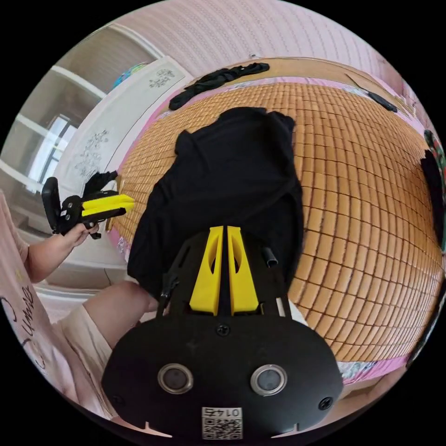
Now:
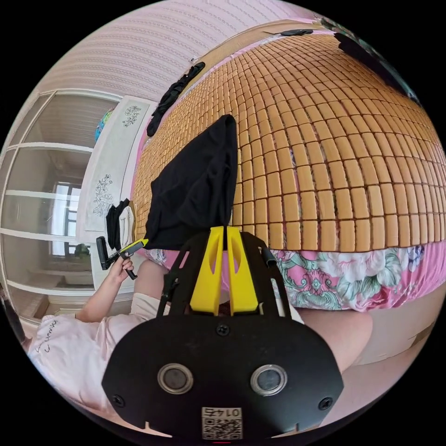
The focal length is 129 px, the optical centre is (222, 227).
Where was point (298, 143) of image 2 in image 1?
[358, 266]
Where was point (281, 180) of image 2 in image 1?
[329, 296]
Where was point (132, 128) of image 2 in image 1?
[155, 92]
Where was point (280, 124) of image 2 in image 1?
[356, 231]
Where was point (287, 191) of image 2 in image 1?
[328, 309]
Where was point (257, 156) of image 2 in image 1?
[320, 255]
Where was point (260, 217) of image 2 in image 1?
hidden
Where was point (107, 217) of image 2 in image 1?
[87, 183]
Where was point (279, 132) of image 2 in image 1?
[352, 242]
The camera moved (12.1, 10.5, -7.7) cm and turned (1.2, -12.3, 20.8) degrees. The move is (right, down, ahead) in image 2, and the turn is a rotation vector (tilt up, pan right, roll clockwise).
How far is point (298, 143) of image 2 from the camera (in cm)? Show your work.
Match in image 1: (358, 266)
Lens distortion: too large to triangulate
Estimated depth ~ 15.1 cm
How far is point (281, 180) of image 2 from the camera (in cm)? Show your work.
Match in image 1: (329, 296)
Lens distortion: too large to triangulate
Estimated depth ~ 16.9 cm
